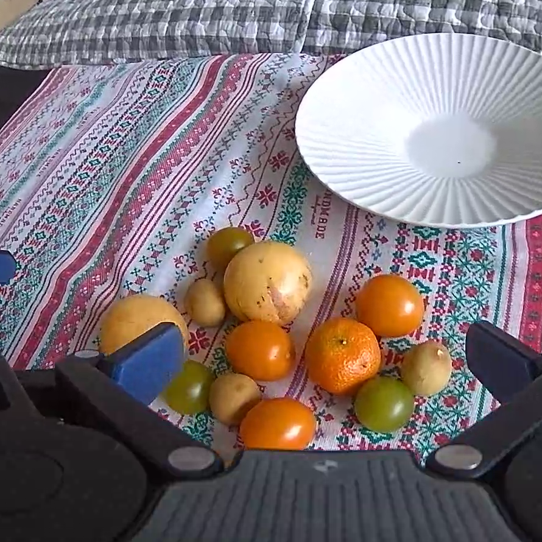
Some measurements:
Compared with the small orange fruit at (343,355), is the patterned cloth at (106,184) on the right or the left in the picture?
Options: right | left
left
Would the small orange fruit at (343,355) turn out too wide for fingers spreading to 6 cm?
Options: No | Yes
No
Up or down in the image: which way must the patterned cloth at (106,184) move to reach the small orange fruit at (343,355)?
Options: up | down
down
Destination is the white ribbed plate at (441,130). Moving the small orange fruit at (343,355) there: closer to the camera or farther from the camera?
Options: farther | closer
farther
Taking the small orange fruit at (343,355) as the fixed target, in which direction, right or left, must the white ribbed plate at (441,130) travel within the frame?
Options: left | right
left
